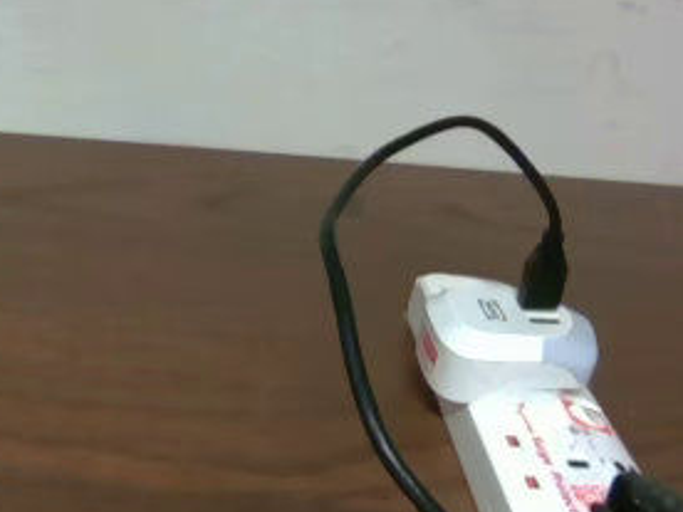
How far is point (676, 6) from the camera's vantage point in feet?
1.989

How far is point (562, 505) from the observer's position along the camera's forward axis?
31.3 centimetres

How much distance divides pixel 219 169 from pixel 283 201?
61mm

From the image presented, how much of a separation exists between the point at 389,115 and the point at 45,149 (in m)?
0.255

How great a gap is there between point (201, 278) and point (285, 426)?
0.122m

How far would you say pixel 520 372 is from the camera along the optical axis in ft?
1.162

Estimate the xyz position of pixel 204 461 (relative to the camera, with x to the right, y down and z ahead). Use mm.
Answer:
(-56, 84, 323)

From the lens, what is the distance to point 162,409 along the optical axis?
1.128 ft

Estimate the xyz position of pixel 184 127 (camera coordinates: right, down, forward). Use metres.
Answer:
(-0.119, -0.097, 0.596)

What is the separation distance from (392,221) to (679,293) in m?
0.171

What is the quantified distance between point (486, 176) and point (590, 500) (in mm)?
329

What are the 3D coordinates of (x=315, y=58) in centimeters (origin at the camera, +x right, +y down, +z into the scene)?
(-2.1, -14.2, 58.5)

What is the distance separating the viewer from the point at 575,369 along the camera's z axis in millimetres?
360

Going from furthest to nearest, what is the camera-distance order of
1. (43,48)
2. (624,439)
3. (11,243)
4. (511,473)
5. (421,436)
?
(43,48)
(11,243)
(624,439)
(421,436)
(511,473)

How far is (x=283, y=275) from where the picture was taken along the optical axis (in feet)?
1.501

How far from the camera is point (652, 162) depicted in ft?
2.186

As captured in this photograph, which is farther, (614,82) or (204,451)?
(614,82)

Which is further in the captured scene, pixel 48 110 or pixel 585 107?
pixel 585 107

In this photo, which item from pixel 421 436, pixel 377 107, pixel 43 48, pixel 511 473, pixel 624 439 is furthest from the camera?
pixel 377 107

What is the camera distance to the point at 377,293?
45.4cm

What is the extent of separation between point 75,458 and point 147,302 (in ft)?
0.383

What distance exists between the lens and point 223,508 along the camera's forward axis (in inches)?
11.99

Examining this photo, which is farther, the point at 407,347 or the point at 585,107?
the point at 585,107
